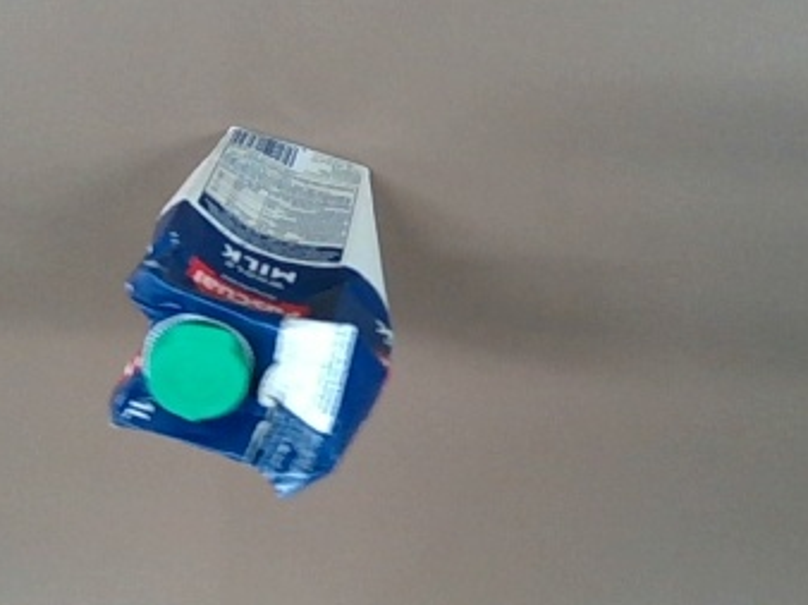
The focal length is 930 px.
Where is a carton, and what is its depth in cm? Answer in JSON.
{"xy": [261, 340], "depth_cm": 28.5}
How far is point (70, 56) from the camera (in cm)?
43.8
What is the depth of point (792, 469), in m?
0.495
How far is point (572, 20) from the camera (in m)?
0.412
